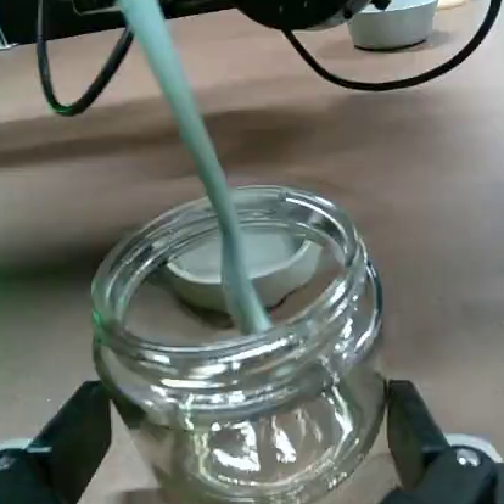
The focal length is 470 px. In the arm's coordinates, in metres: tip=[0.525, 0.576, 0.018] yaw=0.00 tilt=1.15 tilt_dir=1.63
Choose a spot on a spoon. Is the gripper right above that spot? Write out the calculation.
Spoon: pixel (174, 85)
Spot straight below the gripper: (260, 418)
Error right in the picture ≈ -0.005 m
Error up in the picture ≈ 0.020 m
Picture right, in the arm's axes = (cos(yaw), sin(yaw)) = (cos(0.00), sin(0.00)) = (1.000, 0.000)
Picture up, in the arm's axes = (-sin(yaw), cos(yaw)) = (0.000, 1.000)
Move = error right × picture right + error up × picture up = -0.005 × (1.000, 0.000) + 0.020 × (0.000, 1.000) = (-0.005, 0.020) m
New position = tip + move = (0.525, 0.576) + (-0.005, 0.020) = (0.520, 0.596) m
Length of the move = √((-0.005)² + 0.020²) = 0.021 m
Lined up (within 0.02 m)? 0.021 ≥ 0.02, so no
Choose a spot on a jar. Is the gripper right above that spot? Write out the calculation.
Jar: pixel (252, 427)
Spot straight below the gripper: (260, 418)
Error right in the picture ≈ 0.005 m
Error up in the picture ≈ -0.031 m
Picture right, in the arm's axes = (cos(yaw), sin(yaw)) = (cos(0.00), sin(0.00)) = (1.000, 0.000)
Picture up, in the arm's axes = (-sin(yaw), cos(yaw)) = (0.000, 1.000)
Move = error right × picture right + error up × picture up = 0.005 × (1.000, 0.000) + (-0.031) × (0.000, 1.000) = (0.005, -0.031) m
New position = tip + move = (0.525, 0.576) + (0.005, -0.031) = (0.530, 0.545) m
Length of the move = √(0.005² + (-0.031)²) = 0.031 m
Lined up (within 0.02 m)? 0.031 ≥ 0.02, so no
